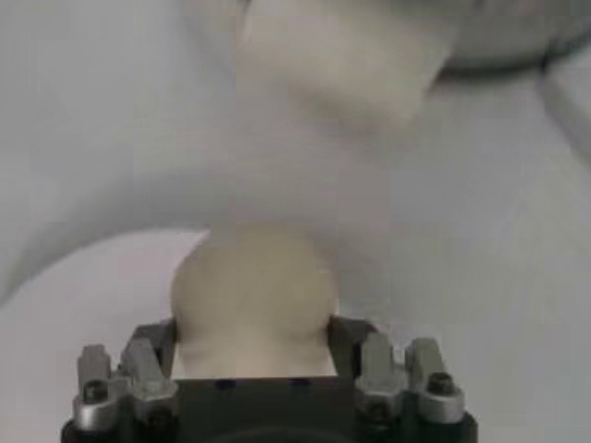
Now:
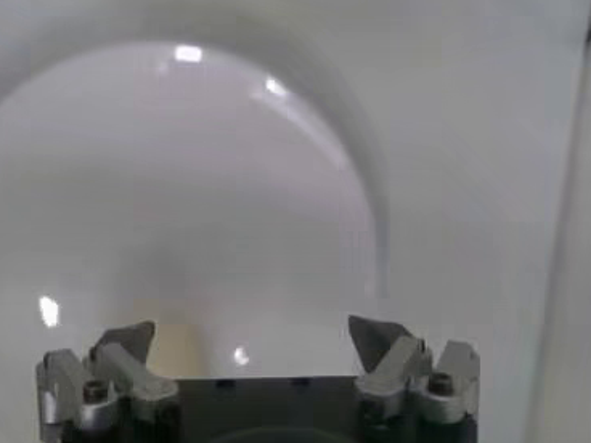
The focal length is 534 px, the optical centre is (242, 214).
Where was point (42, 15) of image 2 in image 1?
[123, 172]
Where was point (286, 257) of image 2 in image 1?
out of view
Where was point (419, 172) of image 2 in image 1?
hidden
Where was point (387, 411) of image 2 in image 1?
on the gripper
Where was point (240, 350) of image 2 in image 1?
out of view
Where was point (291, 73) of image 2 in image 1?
[343, 284]
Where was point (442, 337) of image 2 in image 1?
out of view
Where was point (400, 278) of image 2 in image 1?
out of view
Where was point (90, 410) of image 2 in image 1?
on the gripper
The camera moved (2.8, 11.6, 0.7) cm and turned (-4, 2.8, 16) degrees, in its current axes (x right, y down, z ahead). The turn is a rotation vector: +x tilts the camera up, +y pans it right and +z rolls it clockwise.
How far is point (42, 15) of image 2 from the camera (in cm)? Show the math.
In image 1: (123, 172)
Lens distortion: small
Corrected for the turn = (123, 172) rotated by (4, -2.8, -16) degrees = (82, 173)
Shift in y = 173 - 15 = 158 px
Pixels from centre = 173 - 214 = -41 px
Depth = (focal length · move down - pixels from centre · move ahead) / shift = (534 · 11.6 - (-41) · 0.7) / 158 = (6194.4 - (-28.7)) / 158 = 6223.1 / 158 = 39.4 cm
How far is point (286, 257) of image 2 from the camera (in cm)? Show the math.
In image 1: out of view, so can't triangulate
Estimated depth ≈ 41.0 cm
